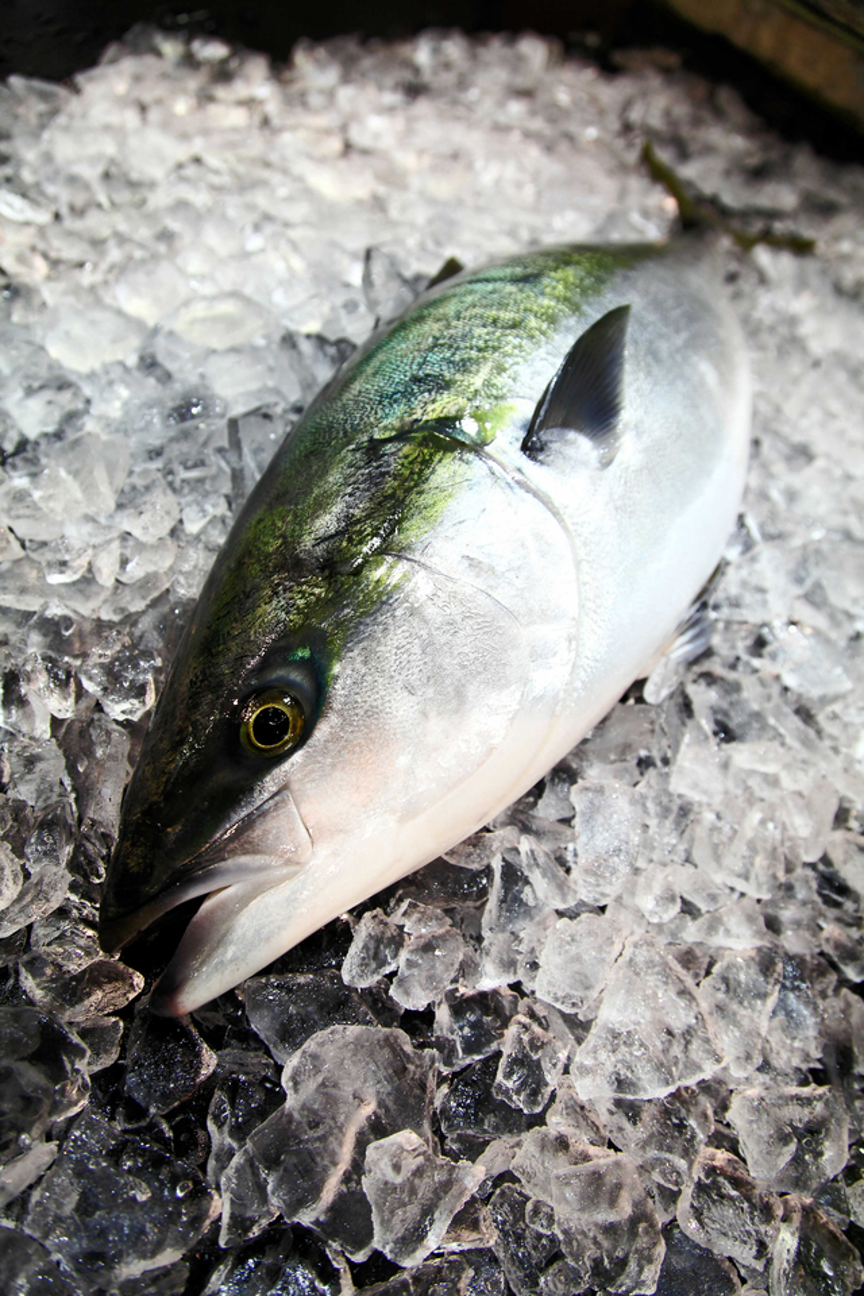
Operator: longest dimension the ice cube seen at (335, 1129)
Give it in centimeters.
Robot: Roughly 7.1 centimeters
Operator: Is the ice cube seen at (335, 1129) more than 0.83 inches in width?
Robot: Yes
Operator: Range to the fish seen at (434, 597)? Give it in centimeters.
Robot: Roughly 28.0 centimeters
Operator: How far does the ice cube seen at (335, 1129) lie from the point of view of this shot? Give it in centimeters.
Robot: Roughly 27.5 centimeters
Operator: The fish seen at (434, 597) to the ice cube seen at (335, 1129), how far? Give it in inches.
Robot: Roughly 6.5 inches
